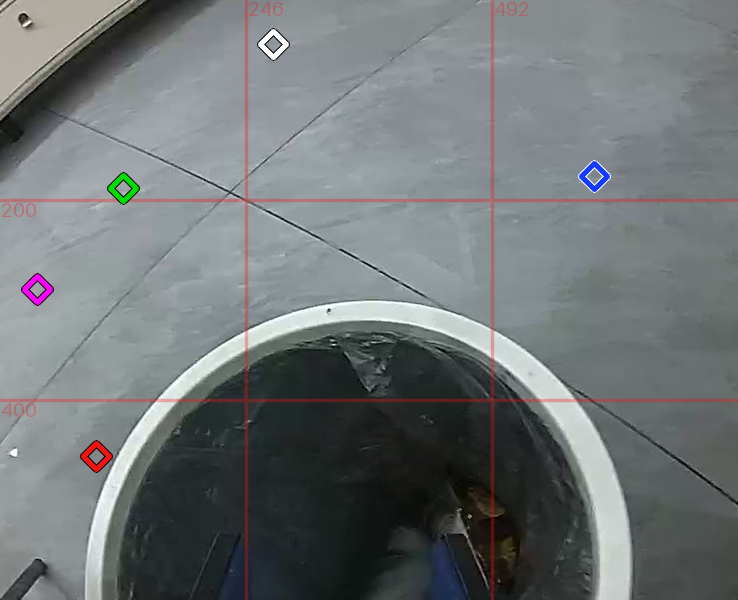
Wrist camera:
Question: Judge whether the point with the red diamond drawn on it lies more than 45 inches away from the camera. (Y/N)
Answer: N

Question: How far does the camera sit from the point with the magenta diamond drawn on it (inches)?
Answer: Around 33.4 inches

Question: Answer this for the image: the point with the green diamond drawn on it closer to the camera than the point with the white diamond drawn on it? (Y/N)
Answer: Y

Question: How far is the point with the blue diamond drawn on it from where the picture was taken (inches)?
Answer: Around 25.5 inches

